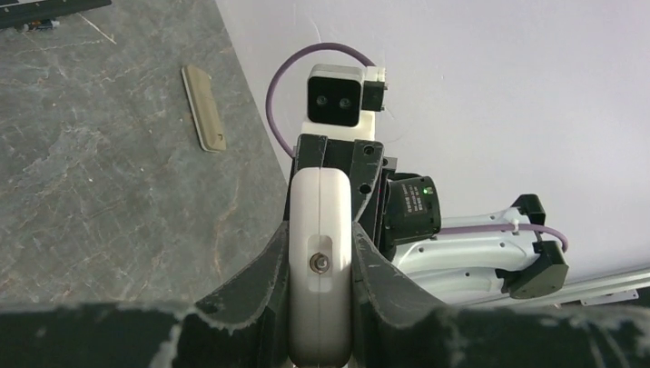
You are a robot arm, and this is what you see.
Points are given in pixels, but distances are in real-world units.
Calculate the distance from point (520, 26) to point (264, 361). 79.0cm
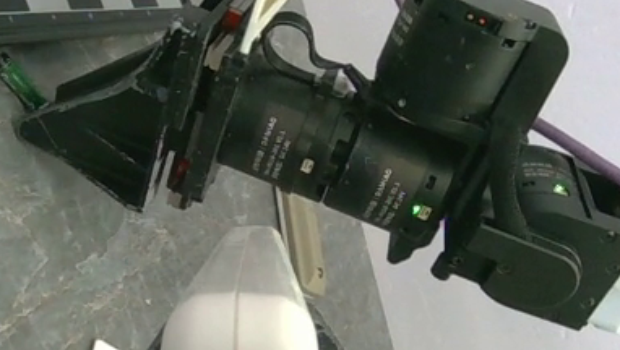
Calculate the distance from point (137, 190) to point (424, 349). 57.8cm
